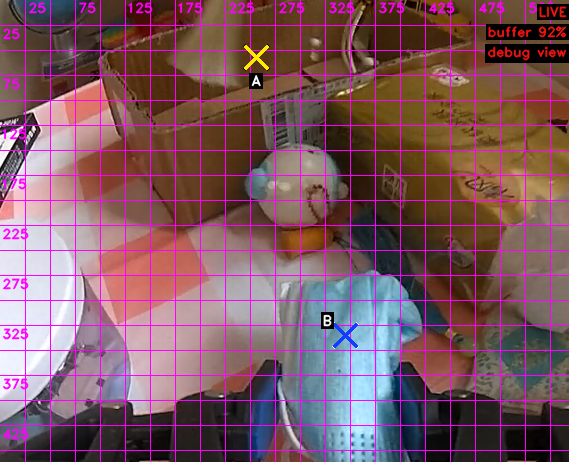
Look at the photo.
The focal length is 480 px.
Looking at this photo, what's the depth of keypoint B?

13.5 cm

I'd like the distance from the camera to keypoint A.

36.9 cm

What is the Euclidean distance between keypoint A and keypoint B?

29.3 cm

